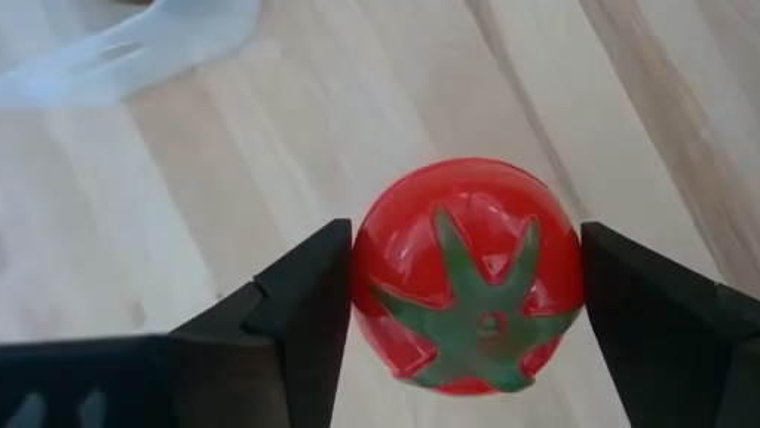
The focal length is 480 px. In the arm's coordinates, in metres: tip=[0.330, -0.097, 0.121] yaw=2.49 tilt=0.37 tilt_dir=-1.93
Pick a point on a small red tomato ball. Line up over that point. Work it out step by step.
Small red tomato ball: at (466, 274)
Spot straight below the gripper: (477, 249)
Offset right in the image ≈ -0.002 m
Offset up in the image ≈ -0.001 m
Image right, in the arm's axes = (cos(yaw), sin(yaw)) = (cos(2.49), sin(2.49)) = (-0.795, 0.606)
Image up, in the arm's axes = (-sin(yaw), cos(yaw)) = (-0.606, -0.795)
Move = offset right * image right + offset up * image up = -0.002 * (-0.795, 0.606) + (-0.001) * (-0.606, -0.795) = (0.002, 0.000) m
Goal = tip + move = (0.330, -0.097) + (0.002, 0.000) = (0.332, -0.097) m
Length of the move = sqrt(0.002^2 + 0.000^2) = 0.002 m
Lined up to begin with (within 0.02 m)? 0.002 < 0.02, so yes
